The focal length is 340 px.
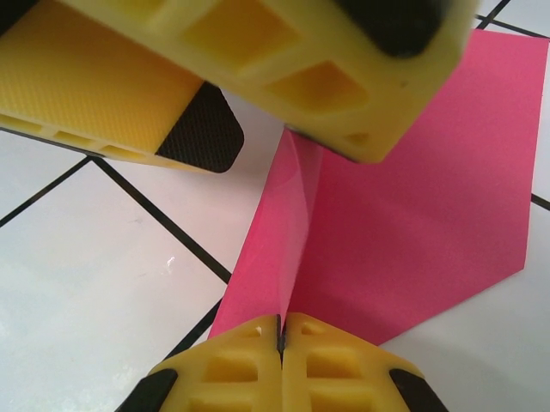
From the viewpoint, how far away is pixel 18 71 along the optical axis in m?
0.06

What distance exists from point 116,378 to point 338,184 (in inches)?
4.19

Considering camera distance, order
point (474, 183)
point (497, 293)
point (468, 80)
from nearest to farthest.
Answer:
point (497, 293)
point (474, 183)
point (468, 80)

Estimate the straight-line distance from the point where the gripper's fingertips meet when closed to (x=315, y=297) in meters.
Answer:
0.03

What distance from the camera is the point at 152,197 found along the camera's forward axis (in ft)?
0.48

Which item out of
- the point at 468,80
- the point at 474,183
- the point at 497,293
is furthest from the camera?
the point at 468,80

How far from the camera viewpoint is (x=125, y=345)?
116 millimetres

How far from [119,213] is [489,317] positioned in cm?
14.4

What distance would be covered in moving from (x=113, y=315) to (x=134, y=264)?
0.064ft

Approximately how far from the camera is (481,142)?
0.479 feet

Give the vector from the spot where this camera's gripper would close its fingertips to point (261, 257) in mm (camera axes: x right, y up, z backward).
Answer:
(-7, 16, -33)

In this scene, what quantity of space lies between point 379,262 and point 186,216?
78 mm

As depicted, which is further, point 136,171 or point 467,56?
point 467,56

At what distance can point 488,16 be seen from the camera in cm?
19.1

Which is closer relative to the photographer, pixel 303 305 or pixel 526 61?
pixel 303 305

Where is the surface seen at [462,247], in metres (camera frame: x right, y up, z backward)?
(0.069, -0.014, -0.123)

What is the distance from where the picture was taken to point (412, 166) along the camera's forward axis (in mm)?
143

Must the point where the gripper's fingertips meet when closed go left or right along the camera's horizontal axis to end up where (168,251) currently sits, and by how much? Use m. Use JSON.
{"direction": "left", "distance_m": 0.044}

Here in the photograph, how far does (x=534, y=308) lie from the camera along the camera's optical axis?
0.11 metres

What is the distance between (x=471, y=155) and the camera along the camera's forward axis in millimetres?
143

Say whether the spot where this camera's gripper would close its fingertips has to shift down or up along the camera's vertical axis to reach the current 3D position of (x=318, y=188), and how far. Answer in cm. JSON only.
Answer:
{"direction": "up", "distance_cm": 4.3}

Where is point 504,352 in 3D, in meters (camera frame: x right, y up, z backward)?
(0.072, -0.045, -0.105)

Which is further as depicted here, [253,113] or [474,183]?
[253,113]

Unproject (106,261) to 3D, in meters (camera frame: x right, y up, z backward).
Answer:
(-0.066, -0.020, -0.133)

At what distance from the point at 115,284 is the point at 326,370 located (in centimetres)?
9.0

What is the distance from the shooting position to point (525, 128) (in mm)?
148

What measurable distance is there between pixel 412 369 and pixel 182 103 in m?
0.08
